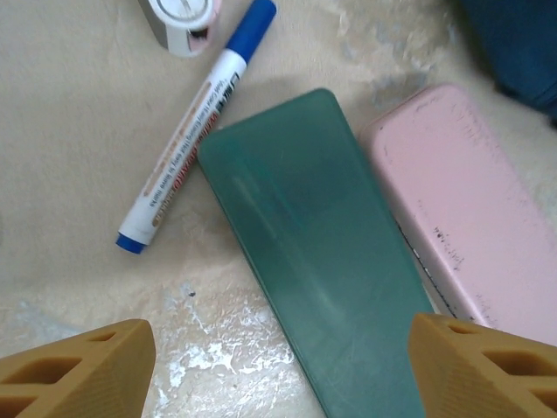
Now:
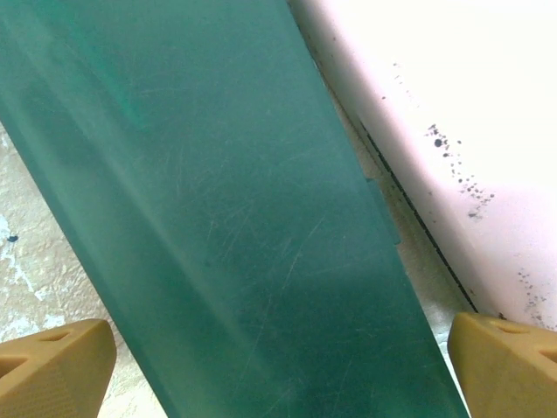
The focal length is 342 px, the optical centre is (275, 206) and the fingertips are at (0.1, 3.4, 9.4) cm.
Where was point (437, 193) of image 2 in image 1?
[438, 259]
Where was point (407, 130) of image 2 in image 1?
[424, 230]
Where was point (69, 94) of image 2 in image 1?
[264, 215]
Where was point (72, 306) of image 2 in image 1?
[226, 336]
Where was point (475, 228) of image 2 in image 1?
[457, 275]
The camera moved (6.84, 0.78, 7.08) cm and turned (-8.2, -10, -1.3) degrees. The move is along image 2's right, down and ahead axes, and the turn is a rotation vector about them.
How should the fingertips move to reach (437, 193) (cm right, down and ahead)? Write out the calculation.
Same point in image 1: (438, 259)
Lens distortion: small
Corrected for the turn = (438, 259) rotated by (8.2, 10, 1.3) degrees = (515, 217)
Shift in x = 515 - 437 = 78 px
Pixels from centre = 515 - 275 = 240 px
Depth = (focal length * move right - pixels from centre * move ahead) / shift = (342 * 6.84 - 240 * 7.08) / 78 = (2339.28 - 1699.2) / 78 = 640.08 / 78 = 8.2 cm
Right of the camera = (x - centre x) * depth / focal length = (437 - 275) * 8.2 / 342 = 3.9 cm
Down from the camera = (y - centre y) * depth / focal length = (193 - 206) * 8.2 / 342 = -0.3 cm
From the fingertips = (right, down, depth) - fingertips = (3.9, -0.3, 8.2) - (0.1, 3.4, 9.4) = (3.8, -3.7, -1.2) cm
Between the fingers? no
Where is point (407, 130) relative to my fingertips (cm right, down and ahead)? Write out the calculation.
Same point in image 1: (424, 230)
Lens distortion: small
Corrected for the turn = (424, 230) rotated by (8.2, 10, 1.3) degrees = (502, 185)
Shift in x = 502 - 407 = 95 px
Pixels from centre = 502 - 275 = 227 px
Depth = (focal length * move right - pixels from centre * move ahead) / shift = (342 * 6.84 - 227 * 7.08) / 95 = (2339.28 - 1607.16) / 95 = 732.12 / 95 = 7.7 cm
Right of the camera = (x - centre x) * depth / focal length = (407 - 275) * 7.7 / 342 = 3.0 cm
Down from the camera = (y - centre y) * depth / focal length = (130 - 206) * 7.7 / 342 = -1.7 cm
From the fingertips = (right, down, depth) - fingertips = (3.0, -1.7, 7.7) - (0.1, 3.4, 9.4) = (2.9, -5.1, -1.7) cm
Between the fingers? no
